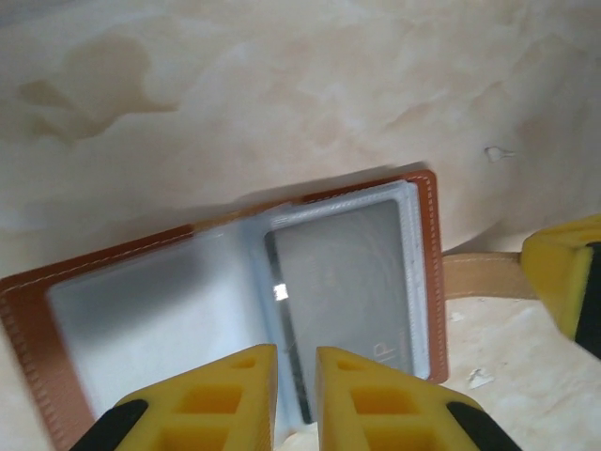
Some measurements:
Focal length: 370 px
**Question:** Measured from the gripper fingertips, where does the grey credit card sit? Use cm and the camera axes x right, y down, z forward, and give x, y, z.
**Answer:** (1.5, -2.1, 4.5)

